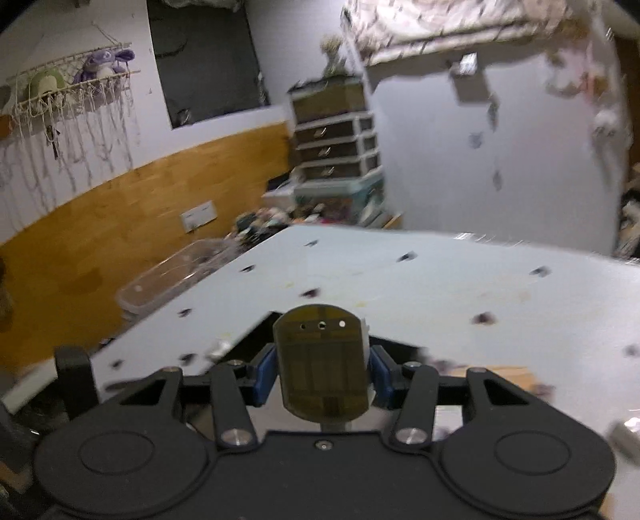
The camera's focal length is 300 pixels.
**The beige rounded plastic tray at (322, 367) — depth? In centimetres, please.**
11.5 cm.

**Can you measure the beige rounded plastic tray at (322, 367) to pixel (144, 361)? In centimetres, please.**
46.4 cm.

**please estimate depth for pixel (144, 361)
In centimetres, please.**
43.5 cm.

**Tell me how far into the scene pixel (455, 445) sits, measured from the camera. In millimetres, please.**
49 mm.

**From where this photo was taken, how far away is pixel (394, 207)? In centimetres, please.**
142.3 cm.

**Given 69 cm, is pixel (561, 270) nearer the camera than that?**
Yes.

